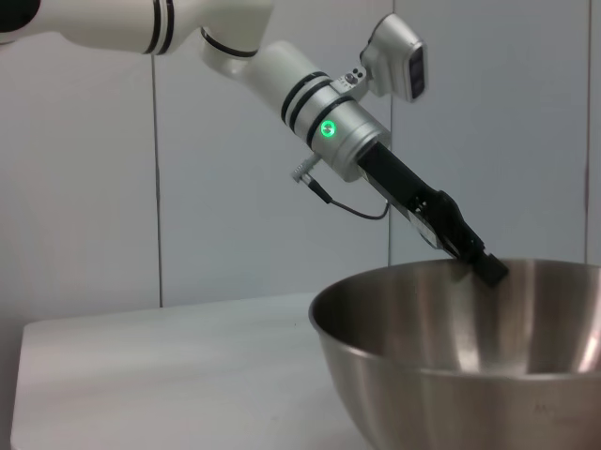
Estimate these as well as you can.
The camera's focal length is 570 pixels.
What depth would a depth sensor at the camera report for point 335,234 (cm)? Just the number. 97.2
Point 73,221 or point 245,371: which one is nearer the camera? point 245,371
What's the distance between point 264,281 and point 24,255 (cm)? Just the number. 35.0
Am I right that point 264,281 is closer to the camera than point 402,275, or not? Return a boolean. False
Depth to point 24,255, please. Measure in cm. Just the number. 78.6
